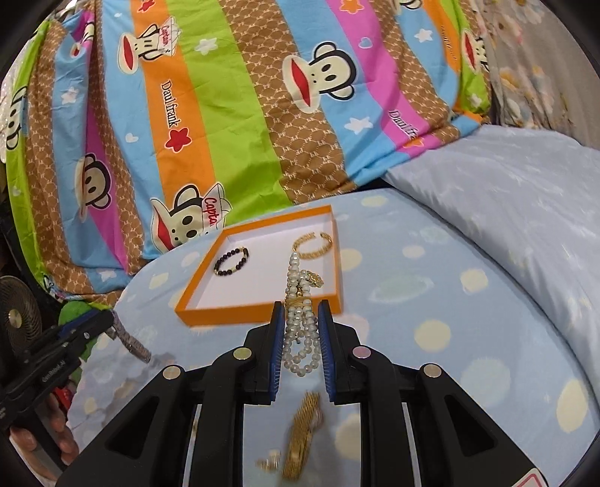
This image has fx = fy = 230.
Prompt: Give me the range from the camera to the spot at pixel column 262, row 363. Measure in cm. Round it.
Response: 7

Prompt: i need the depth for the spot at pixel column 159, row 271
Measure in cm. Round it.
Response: 43

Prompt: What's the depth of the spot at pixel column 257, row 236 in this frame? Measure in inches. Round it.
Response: 17

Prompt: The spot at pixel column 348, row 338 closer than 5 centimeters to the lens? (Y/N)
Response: N

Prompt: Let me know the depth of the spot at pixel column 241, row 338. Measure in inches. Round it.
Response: 9

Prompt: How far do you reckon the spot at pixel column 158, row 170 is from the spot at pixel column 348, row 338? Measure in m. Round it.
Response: 0.56

